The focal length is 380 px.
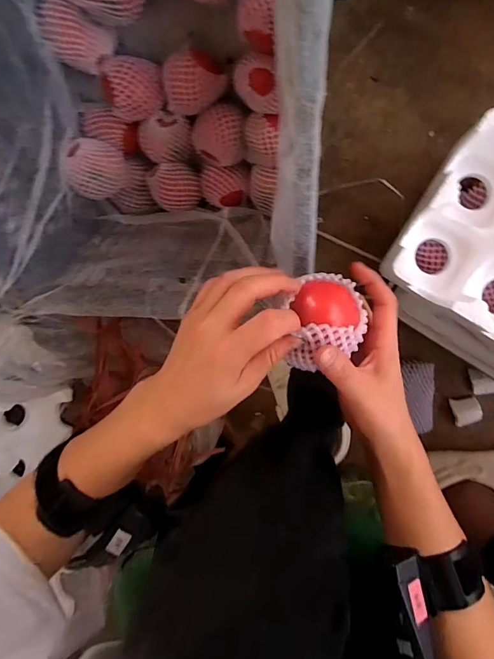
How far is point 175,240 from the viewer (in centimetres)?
53.1

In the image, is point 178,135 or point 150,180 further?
point 150,180

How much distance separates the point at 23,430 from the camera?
2.442 feet

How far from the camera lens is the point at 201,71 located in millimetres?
417

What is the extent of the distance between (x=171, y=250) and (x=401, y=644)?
0.44 m

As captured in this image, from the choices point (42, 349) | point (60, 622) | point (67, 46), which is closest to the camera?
point (60, 622)

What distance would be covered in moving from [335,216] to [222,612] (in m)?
0.52

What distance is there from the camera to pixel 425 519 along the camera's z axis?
32.0 centimetres

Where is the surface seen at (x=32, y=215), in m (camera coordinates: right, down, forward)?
(-0.244, -0.139, 0.458)

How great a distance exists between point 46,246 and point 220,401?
346 mm

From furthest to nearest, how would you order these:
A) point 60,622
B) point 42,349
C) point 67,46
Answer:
point 42,349, point 67,46, point 60,622

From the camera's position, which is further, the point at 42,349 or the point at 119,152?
the point at 42,349

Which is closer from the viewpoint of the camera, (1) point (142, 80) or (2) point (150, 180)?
(1) point (142, 80)

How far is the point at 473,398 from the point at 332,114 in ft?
1.68

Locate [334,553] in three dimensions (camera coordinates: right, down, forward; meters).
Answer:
(0.067, 0.157, 0.305)

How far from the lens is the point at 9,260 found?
17.89 inches

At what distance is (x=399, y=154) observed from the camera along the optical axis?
552 millimetres

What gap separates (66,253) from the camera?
519mm

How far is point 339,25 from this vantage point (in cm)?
53.9

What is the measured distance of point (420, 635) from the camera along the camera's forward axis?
30.5cm

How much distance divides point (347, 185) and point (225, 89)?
0.25 m

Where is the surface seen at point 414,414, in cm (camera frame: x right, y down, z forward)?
(26.9, 12.6, 61.4)

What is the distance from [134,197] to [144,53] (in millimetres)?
192
